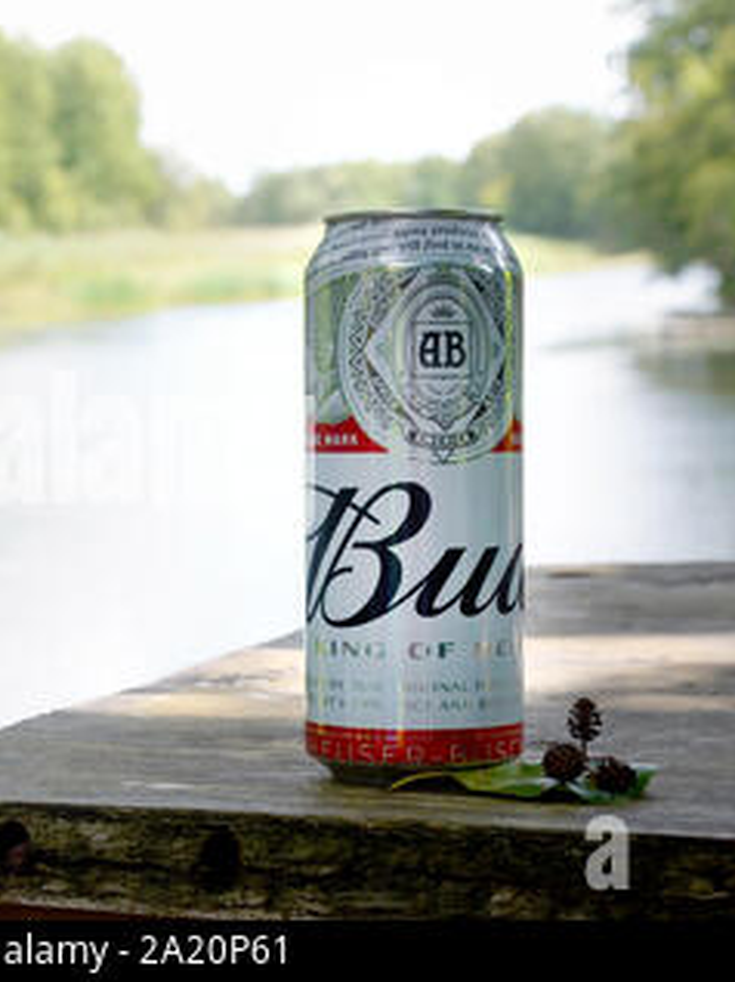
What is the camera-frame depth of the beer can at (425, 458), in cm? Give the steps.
Edge pixels: (414, 212), (411, 772)
Real span across the view ≈ 19.8 cm
Span in the image = √((414 − 411)² + (772 − 212)²) = 560 px
Focal length ≈ 1800 px
Depth = focal length × real span / span in the image = 1800 × 19.8 / 560 = 63.6 cm
